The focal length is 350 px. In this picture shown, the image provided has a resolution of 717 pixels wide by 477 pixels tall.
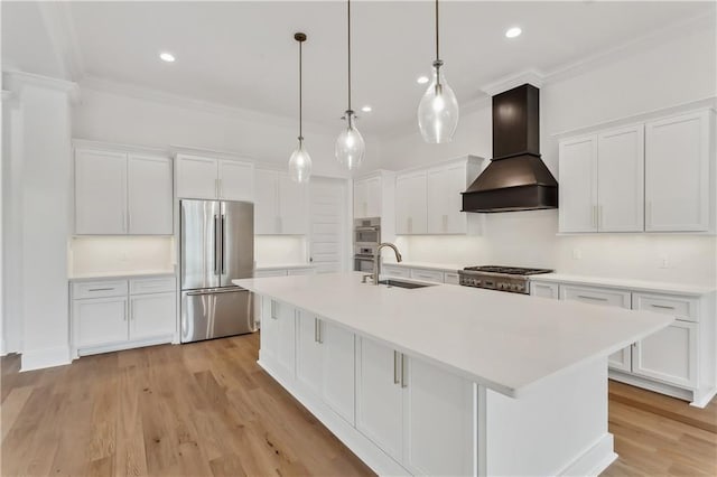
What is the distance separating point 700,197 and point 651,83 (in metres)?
1.27

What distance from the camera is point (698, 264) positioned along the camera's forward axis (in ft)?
10.1

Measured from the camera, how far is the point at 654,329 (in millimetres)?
1550

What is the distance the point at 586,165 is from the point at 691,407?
7.23ft

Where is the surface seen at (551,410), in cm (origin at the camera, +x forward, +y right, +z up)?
(168, 93, -83)

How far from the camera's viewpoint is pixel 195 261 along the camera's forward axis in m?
4.37

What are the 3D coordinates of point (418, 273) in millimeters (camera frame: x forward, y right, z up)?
(5039, 865, -510)

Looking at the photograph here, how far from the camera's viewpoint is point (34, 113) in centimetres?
351

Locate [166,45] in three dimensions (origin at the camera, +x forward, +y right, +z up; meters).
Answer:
(3.41, -1.88, 1.89)

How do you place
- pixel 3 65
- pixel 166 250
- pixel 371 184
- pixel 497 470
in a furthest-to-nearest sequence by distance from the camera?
pixel 371 184 → pixel 166 250 → pixel 3 65 → pixel 497 470

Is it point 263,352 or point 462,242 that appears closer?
point 263,352

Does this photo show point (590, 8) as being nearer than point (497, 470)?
No

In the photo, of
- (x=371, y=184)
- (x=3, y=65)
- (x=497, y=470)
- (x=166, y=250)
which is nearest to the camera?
(x=497, y=470)

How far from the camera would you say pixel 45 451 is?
2143 mm

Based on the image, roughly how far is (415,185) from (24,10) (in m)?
4.46

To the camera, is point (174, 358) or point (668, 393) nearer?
point (668, 393)

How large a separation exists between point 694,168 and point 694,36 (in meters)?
1.27

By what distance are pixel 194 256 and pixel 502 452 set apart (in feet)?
13.1

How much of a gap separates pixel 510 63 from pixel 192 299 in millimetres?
4626

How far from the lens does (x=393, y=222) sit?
589 centimetres

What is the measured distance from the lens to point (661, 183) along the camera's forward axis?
9.93ft

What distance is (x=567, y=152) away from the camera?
3650 mm

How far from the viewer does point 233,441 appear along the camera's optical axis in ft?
7.38
